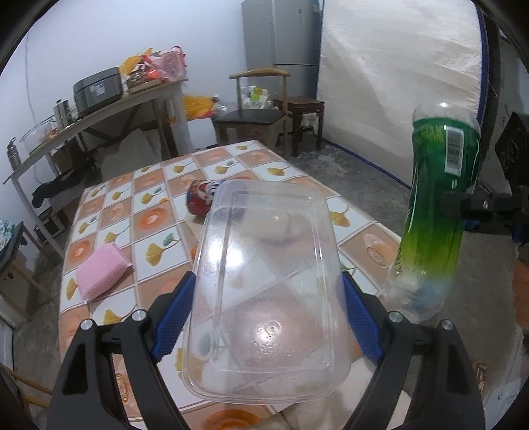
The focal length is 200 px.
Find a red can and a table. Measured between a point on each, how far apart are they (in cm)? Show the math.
Red can: pixel (200, 198), depth: about 32.7 cm
Table: pixel (109, 212), depth: about 41.3 cm
Gap in the image plane: about 29.3 cm
Depth gap = 41.3 - 32.7 = 8.6 cm
Straight-line distance = sqrt(gap in the image plane^2 + depth gap^2) = sqrt(29.3^2 + 8.6^2) = 30.5 cm
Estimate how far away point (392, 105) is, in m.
1.061
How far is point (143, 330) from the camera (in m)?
0.063
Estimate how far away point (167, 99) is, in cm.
155.6
